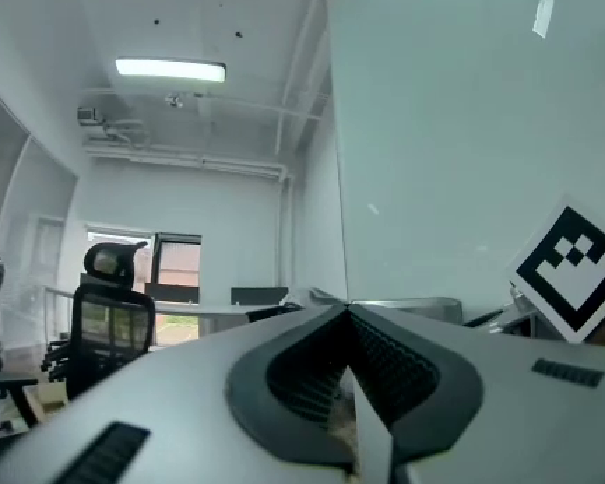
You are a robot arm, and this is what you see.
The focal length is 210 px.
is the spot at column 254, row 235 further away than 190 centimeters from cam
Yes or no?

Yes.

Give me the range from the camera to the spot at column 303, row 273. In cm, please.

337.1 centimeters.

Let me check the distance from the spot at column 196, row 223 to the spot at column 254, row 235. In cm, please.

95.0 centimeters.

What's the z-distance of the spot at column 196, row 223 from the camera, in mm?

3282 millimeters.

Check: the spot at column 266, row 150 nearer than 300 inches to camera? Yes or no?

Yes.

